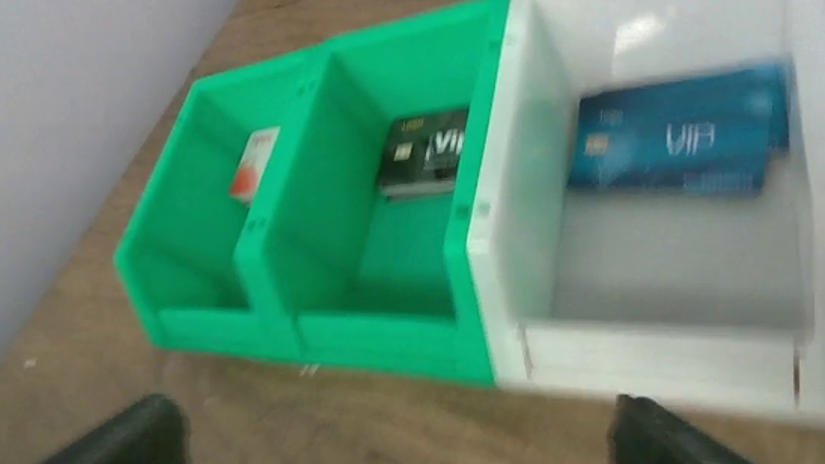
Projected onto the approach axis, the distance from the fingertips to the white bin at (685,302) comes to 14.0 cm.
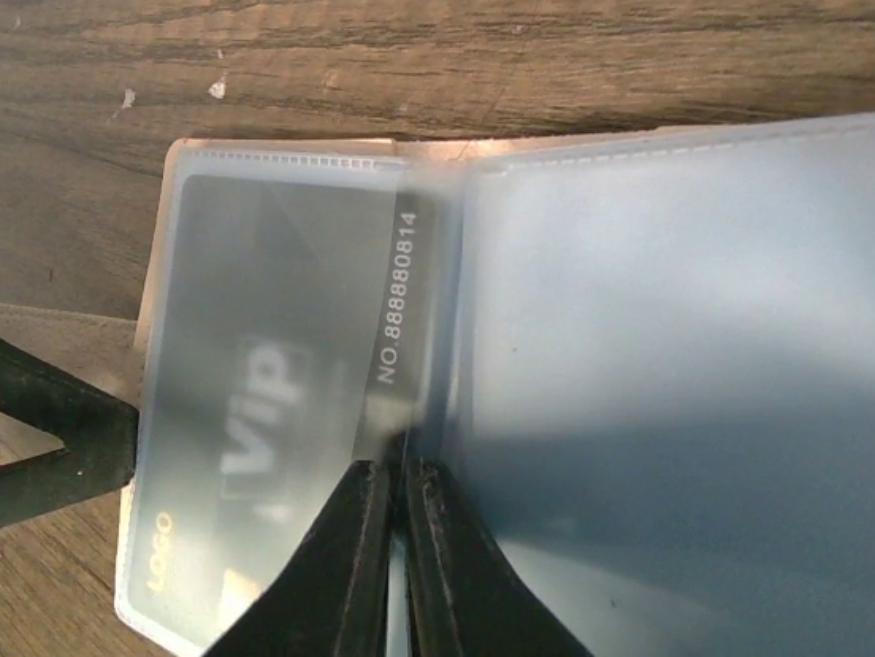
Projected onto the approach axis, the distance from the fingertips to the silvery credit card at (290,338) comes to 1.9 cm.
